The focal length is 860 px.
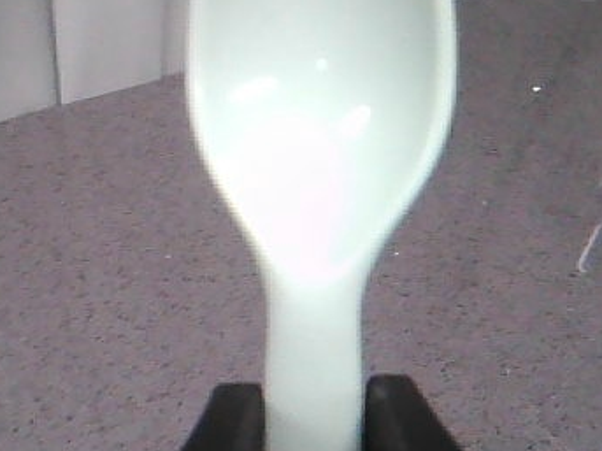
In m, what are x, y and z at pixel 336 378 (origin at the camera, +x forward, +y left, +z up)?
(0.111, -0.004, -0.019)

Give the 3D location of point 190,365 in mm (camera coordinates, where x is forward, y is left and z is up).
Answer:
(603, 76, -97)

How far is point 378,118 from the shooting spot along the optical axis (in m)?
0.149

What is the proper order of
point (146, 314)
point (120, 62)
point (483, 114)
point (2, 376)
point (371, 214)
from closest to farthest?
point (371, 214) → point (2, 376) → point (146, 314) → point (120, 62) → point (483, 114)

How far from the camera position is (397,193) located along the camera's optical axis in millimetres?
140

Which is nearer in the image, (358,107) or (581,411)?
(358,107)

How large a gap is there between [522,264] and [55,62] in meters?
0.427

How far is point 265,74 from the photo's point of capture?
0.508 feet

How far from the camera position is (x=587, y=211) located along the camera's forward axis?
2.475ft

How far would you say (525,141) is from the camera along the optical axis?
2.669 feet

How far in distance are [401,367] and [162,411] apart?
168mm

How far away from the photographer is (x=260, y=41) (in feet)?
0.513

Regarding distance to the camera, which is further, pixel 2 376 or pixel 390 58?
pixel 2 376

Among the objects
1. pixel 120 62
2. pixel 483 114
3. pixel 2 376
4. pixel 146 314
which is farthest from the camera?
pixel 483 114

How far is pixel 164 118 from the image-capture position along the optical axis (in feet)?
2.556

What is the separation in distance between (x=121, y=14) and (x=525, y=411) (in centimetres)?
45.4

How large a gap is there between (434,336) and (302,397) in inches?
21.39

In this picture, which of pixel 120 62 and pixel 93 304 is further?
pixel 120 62

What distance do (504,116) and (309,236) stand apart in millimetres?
734

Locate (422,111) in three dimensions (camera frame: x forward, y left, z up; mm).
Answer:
(145, -20, 19)

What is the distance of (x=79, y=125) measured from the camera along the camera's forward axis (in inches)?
29.89

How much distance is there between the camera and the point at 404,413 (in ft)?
0.344

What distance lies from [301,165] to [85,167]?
607 mm
